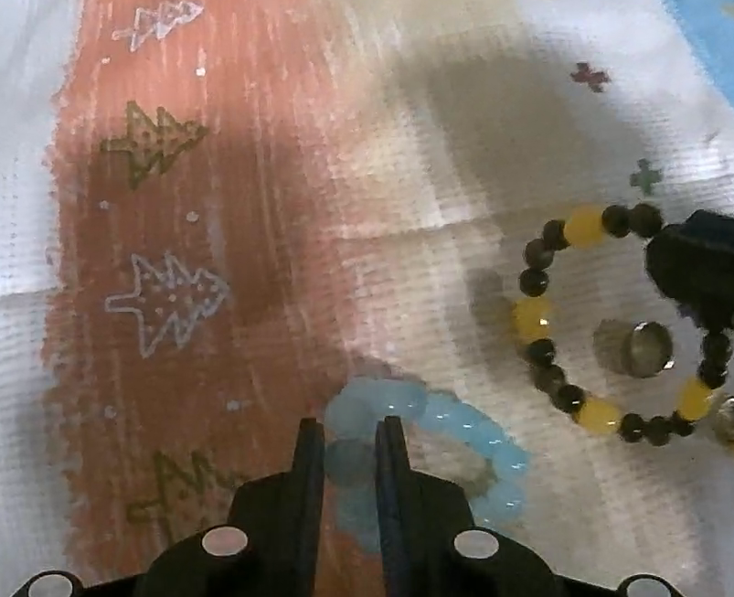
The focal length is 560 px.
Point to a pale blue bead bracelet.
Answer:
(452, 443)

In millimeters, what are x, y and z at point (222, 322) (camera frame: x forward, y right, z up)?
(174, -46, -7)

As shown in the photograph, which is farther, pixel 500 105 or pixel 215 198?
pixel 500 105

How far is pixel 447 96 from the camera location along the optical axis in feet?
0.700

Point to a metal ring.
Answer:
(644, 349)

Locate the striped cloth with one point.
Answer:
(246, 62)

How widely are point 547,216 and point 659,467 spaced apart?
0.321ft

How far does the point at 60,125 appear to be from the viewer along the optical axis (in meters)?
0.194

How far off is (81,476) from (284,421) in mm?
66

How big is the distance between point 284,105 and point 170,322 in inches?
3.71

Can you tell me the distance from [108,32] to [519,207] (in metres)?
0.193

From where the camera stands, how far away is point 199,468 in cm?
15.5

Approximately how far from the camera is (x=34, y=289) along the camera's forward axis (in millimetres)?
169

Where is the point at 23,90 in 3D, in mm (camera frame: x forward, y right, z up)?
(200, -149, 91)

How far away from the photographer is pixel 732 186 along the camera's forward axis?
205mm

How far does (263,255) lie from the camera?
18.3 cm

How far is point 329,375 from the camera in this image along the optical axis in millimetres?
170

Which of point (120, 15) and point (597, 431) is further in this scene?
point (120, 15)

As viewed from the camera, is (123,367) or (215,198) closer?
(123,367)

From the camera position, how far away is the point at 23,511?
142 millimetres
